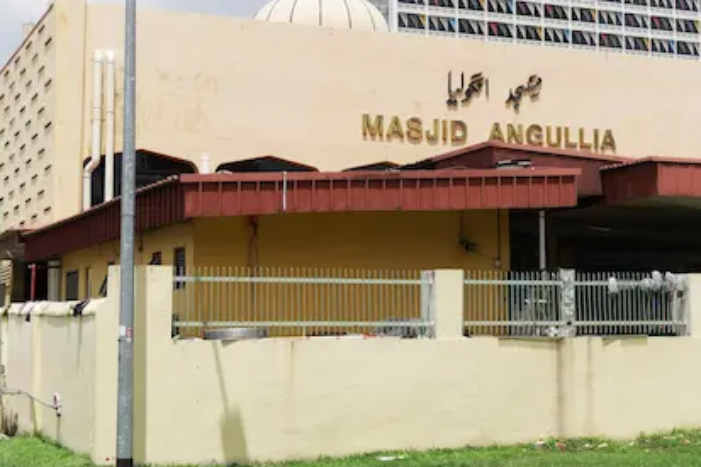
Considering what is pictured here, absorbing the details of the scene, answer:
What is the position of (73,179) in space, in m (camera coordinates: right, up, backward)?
(-5.42, 1.07, -24.82)

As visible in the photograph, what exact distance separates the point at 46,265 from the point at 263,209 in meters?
11.5

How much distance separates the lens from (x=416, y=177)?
18460mm

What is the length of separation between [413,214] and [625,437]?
577 centimetres

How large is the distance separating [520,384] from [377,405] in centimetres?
210

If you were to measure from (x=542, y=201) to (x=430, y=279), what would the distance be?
2.79m

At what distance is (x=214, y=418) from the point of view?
51.1 feet

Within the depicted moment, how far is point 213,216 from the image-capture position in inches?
716

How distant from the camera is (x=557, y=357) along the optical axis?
17324 millimetres

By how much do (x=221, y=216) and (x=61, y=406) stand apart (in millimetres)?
3495

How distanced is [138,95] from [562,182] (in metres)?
9.78

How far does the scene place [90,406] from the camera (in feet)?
52.1

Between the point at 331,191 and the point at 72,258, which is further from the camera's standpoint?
the point at 72,258

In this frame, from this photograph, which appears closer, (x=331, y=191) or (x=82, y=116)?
(x=331, y=191)

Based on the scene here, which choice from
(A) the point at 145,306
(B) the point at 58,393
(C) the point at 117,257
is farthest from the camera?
(C) the point at 117,257

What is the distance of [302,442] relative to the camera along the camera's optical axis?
1598 cm

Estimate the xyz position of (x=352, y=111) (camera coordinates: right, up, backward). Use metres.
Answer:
(0.04, 2.62, -26.78)

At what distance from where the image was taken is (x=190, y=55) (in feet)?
83.7

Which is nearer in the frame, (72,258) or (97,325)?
(97,325)

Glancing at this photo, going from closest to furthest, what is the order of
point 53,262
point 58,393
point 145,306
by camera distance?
point 145,306 → point 58,393 → point 53,262

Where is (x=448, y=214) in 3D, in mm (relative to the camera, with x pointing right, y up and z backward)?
(1693, 321, -21490)

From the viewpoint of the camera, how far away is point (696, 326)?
704 inches

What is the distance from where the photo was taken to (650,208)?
21.2 meters
